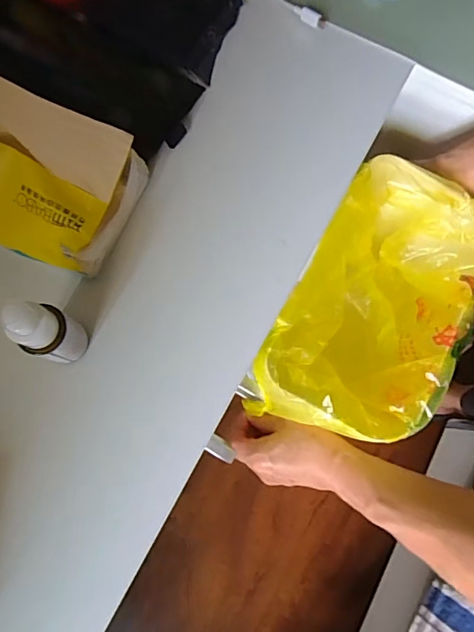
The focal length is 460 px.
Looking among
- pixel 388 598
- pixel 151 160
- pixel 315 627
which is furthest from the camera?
pixel 315 627

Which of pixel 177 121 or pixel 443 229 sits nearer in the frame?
pixel 177 121

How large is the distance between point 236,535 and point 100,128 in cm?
100.7

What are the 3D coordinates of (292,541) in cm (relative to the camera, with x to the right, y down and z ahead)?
(11.6, 49.0, 107.8)

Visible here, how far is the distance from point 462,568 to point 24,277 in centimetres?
41.6

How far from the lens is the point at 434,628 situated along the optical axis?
59.2 cm

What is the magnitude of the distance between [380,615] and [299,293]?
67.6 cm

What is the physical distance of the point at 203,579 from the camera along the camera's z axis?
1038 millimetres

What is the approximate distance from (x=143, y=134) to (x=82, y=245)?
11.6 cm

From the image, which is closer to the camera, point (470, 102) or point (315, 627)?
point (470, 102)

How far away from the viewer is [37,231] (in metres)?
0.310

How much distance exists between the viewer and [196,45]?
0.372 meters

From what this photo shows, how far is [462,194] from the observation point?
41.6cm

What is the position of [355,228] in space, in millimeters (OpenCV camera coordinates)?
(103, -79, 410)

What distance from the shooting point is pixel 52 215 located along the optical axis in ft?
0.968

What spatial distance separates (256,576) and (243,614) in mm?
73

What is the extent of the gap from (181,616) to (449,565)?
863 millimetres

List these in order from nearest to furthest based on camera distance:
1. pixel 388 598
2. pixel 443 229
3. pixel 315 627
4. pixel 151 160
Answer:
pixel 151 160, pixel 443 229, pixel 388 598, pixel 315 627

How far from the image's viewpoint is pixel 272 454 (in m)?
0.460

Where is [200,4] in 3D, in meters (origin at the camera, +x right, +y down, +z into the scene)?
(-0.032, -0.278, 0.381)

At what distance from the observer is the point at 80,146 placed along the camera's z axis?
278 millimetres

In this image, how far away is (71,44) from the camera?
0.367 m

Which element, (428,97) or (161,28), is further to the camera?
(428,97)
